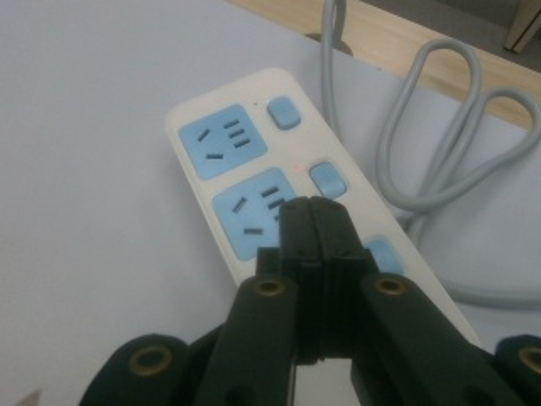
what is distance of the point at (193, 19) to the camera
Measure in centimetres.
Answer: 26.5 cm
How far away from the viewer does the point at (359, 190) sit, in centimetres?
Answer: 15.9 cm
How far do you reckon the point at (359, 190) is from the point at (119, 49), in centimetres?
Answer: 18.9 cm
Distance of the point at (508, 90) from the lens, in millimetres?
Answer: 249 mm
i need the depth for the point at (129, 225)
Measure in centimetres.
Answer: 18.4 cm
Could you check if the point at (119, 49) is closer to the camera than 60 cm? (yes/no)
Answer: Yes
